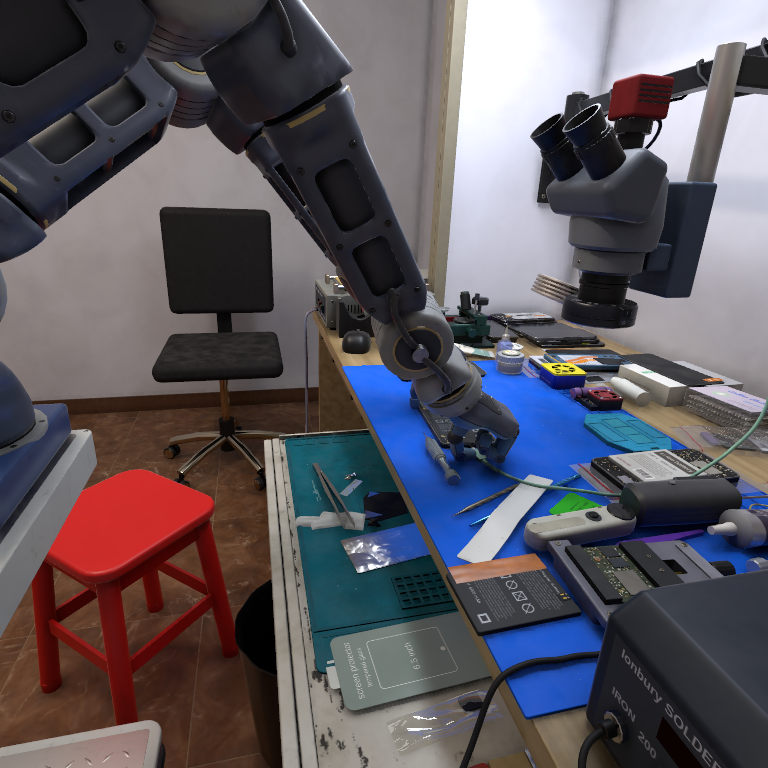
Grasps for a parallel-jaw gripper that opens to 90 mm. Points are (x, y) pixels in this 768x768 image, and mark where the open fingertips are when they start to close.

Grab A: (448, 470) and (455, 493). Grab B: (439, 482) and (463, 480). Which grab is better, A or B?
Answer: B

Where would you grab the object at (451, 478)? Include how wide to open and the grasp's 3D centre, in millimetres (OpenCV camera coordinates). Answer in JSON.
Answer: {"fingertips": [[425, 476], [478, 485]], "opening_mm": 59, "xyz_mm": [76, 108, 570]}

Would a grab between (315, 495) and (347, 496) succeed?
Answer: Yes

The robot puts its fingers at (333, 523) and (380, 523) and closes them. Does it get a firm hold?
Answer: No

